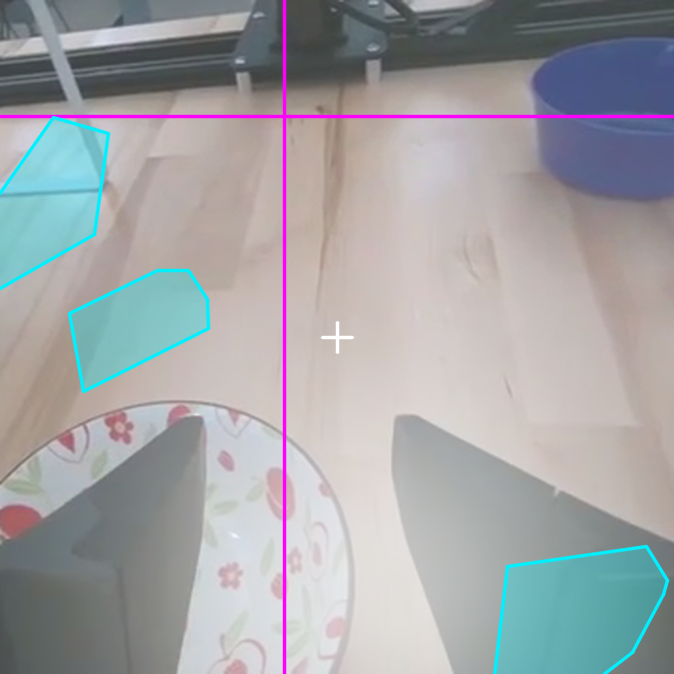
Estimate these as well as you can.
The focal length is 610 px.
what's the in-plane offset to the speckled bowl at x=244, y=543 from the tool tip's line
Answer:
left by 0.5 inches; down by 3.2 inches
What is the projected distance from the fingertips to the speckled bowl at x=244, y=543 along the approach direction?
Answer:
3.1 inches
